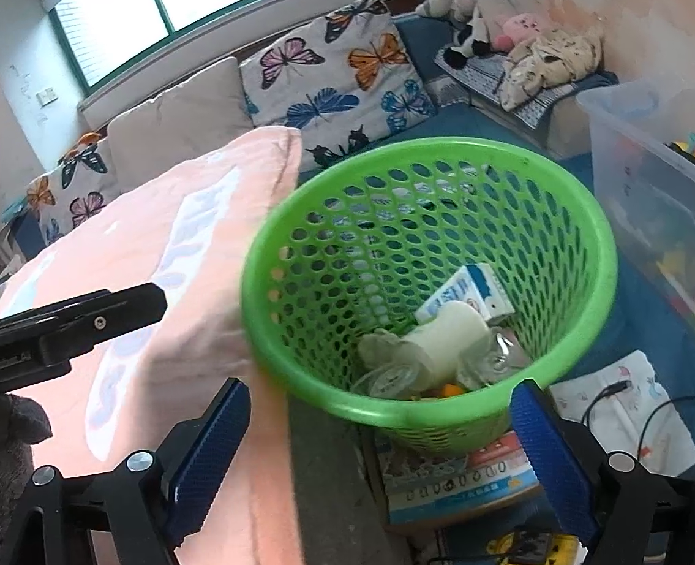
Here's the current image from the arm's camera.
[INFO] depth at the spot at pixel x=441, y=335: 338 millimetres
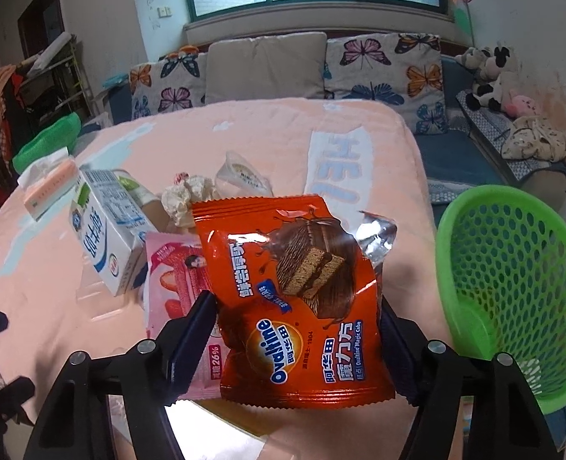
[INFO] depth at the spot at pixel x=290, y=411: 139 millimetres
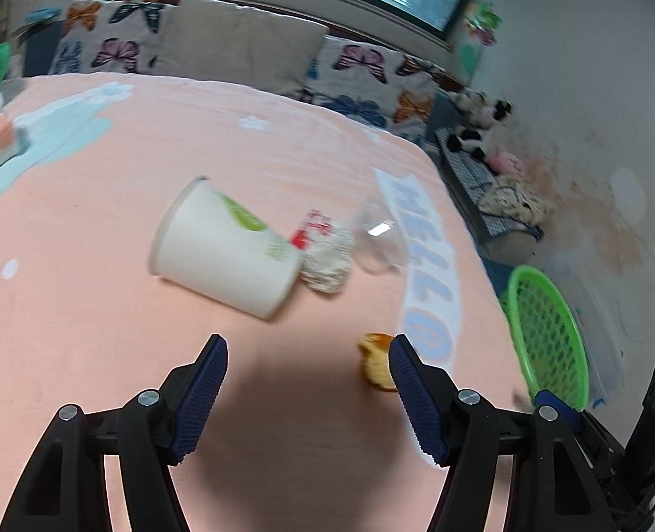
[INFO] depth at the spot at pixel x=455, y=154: 1196 millimetres
